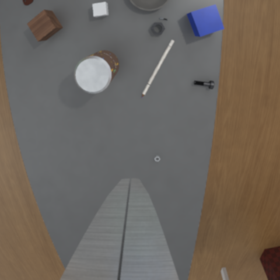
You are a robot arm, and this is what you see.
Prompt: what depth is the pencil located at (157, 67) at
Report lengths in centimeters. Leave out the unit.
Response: 48.1

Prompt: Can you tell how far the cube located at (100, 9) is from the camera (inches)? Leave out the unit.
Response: 16.2

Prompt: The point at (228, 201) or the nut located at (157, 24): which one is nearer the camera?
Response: nut located at (157, 24)

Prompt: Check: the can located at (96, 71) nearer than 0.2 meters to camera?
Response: Nope

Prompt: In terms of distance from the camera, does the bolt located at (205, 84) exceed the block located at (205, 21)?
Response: Yep

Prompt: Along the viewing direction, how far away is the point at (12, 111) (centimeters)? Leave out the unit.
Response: 53.9

